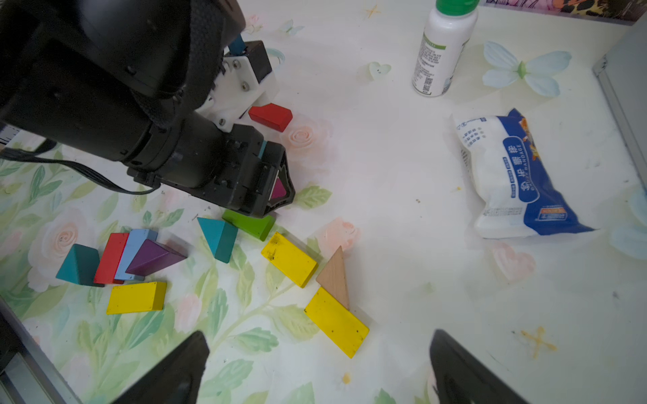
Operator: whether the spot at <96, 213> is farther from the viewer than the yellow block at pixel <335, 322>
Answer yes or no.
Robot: yes
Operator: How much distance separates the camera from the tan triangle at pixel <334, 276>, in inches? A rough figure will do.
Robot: Approximately 9 in.
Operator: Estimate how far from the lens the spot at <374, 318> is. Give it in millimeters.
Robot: I'd estimate 226 mm.
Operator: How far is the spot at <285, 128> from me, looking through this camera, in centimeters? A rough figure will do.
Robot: Close to 33 cm.
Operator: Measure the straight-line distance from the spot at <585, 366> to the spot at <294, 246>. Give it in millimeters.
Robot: They're about 271 mm apart.
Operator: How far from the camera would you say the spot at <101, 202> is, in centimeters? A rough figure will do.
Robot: The depth is 33 cm.
